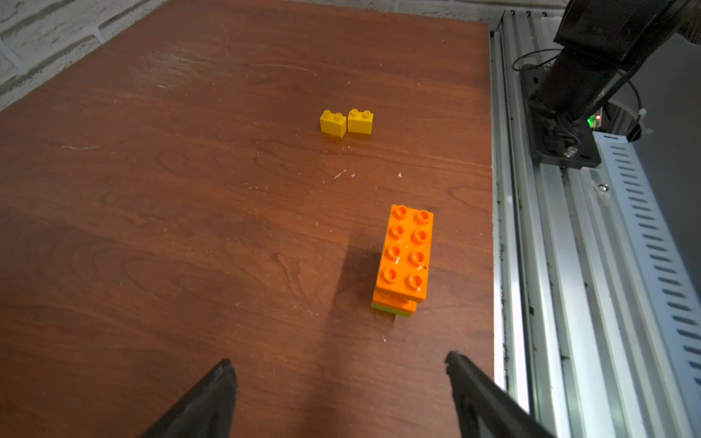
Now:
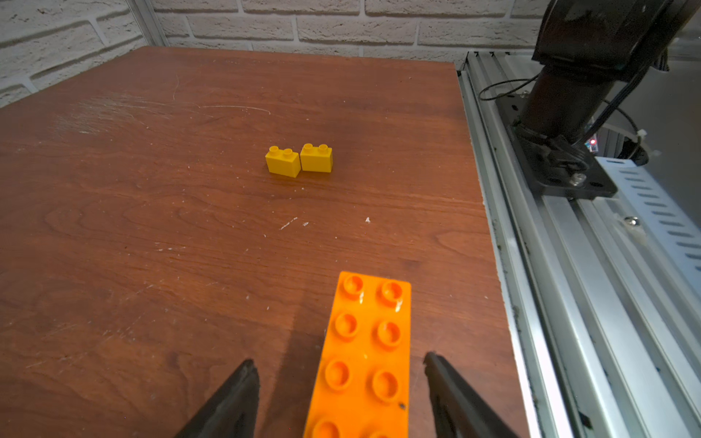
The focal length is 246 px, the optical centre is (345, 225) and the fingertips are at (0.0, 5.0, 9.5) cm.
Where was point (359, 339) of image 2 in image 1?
[404, 238]
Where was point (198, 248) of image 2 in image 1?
[276, 189]
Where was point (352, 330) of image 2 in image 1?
[400, 233]
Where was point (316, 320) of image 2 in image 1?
[364, 240]
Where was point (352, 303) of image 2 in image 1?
[400, 221]
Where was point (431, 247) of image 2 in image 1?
[446, 198]
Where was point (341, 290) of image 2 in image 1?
[393, 214]
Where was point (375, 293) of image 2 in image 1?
[413, 216]
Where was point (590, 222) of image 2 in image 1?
[572, 187]
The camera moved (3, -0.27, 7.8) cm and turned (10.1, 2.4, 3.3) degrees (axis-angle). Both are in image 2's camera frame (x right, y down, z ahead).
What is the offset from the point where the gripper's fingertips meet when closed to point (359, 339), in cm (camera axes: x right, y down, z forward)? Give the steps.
In image 1: (404, 238)
Lens distortion: small, but non-square pixels can throw off triangulation
Depth ≈ 9.8 cm
Right of the camera ≈ 0.6 cm
Down from the camera ≈ 4.2 cm
From the fingertips = (right, down, depth) - fingertips = (0.6, 4.2, 9.8) - (0.0, 5.0, 9.5) = (0.6, -0.8, 0.3) cm
Between the fingers? maybe
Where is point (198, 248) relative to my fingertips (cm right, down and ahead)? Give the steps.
In image 1: (276, 189)
Lens distortion: small
Corrected for the turn = (276, 189) rotated by (-10.1, -2.4, -3.3) degrees = (265, 237)
Shift in x = 265 - 198 = 67 px
Pixels from centre = 265 - 345 = -80 px
Depth = (focal length * move right - pixels from centre * move ahead) / shift = (246 * 3 - (-80) * 7.8) / 67 = (738 - (-624)) / 67 = 1362 / 67 = 20.3 cm
Right of the camera = (x - centre x) * depth / focal length = (198 - 345) * 20.3 / 246 = -12.1 cm
Down from the camera = (y - centre y) * depth / focal length = (248 - 225) * 20.3 / 246 = 1.9 cm
From the fingertips = (right, down, depth) - fingertips = (-12.1, 1.9, 20.3) - (0.0, 5.0, 9.5) = (-12.1, -3.1, 10.8) cm
Between the fingers? no
